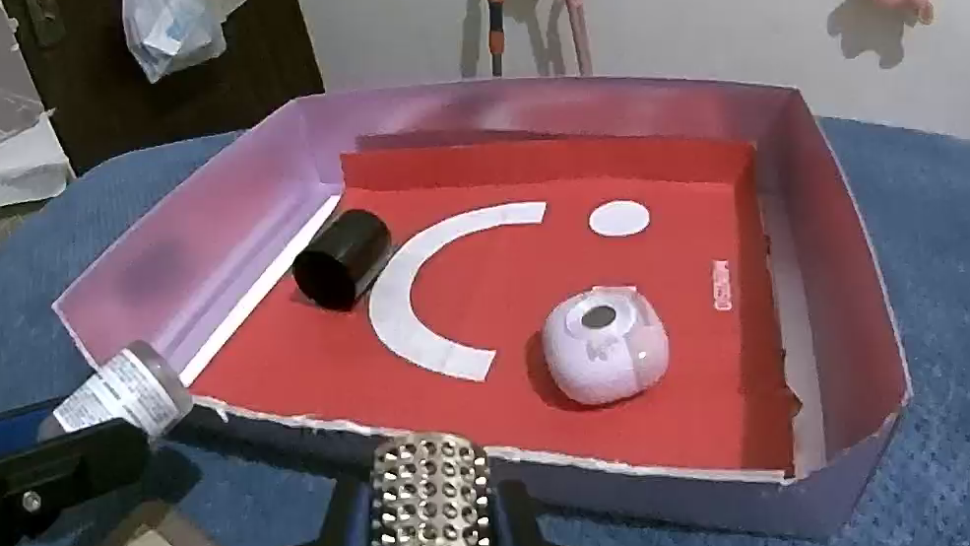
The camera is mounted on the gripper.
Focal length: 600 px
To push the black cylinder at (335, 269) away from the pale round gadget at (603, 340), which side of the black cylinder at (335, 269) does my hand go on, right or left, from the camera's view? right
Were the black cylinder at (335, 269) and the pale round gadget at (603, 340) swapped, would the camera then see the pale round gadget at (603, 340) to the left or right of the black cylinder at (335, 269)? left
